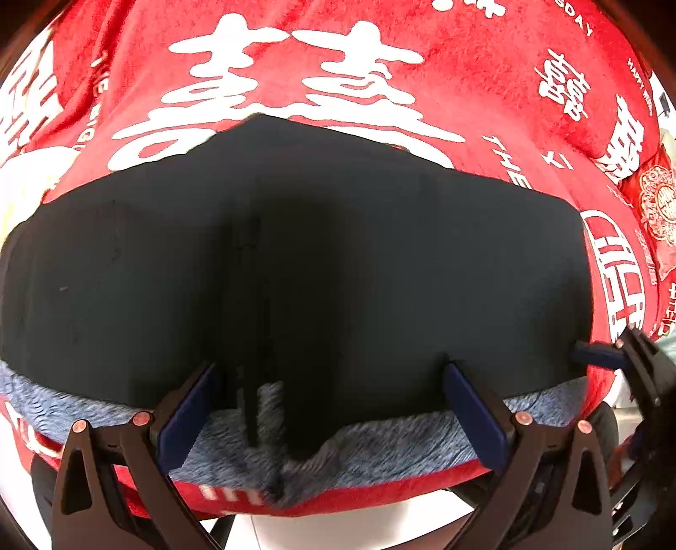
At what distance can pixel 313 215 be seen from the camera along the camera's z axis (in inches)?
4.99

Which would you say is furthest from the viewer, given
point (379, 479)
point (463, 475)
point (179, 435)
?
point (463, 475)

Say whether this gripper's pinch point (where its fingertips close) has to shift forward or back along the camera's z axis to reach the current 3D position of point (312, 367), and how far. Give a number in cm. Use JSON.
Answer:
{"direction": "back", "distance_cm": 2.4}

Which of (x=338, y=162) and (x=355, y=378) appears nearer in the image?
(x=355, y=378)

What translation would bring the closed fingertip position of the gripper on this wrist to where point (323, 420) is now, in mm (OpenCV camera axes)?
(-3, 21, -30)

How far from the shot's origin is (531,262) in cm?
13.5

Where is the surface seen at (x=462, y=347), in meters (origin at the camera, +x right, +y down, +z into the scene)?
(0.065, 0.029, 0.115)

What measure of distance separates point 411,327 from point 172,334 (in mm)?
112

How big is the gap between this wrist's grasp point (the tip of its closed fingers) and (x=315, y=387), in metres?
0.03

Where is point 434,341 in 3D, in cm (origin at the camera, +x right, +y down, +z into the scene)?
(4.8, 2.5, 11.4)

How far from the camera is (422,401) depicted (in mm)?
105

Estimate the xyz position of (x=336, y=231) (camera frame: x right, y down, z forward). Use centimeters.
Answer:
(0.2, -2.8, 12.6)

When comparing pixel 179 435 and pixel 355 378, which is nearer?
pixel 179 435

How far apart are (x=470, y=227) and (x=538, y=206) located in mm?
81

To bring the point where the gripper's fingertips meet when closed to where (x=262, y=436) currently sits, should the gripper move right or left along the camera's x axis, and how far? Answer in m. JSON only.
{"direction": "left", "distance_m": 0.029}

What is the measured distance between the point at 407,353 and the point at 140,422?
0.366 feet

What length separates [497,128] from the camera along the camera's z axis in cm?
26.9

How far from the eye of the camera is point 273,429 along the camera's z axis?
97 mm

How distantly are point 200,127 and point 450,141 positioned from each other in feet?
0.79

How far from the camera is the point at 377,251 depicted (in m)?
0.12

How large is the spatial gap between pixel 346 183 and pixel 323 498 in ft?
0.61

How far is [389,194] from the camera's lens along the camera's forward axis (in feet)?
0.45

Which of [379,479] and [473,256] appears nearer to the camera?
[379,479]

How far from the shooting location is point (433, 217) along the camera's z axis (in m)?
0.14

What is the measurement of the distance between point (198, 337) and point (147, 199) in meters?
0.09

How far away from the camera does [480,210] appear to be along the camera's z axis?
0.14 meters

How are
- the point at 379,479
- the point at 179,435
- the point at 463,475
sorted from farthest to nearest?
the point at 463,475 > the point at 379,479 > the point at 179,435
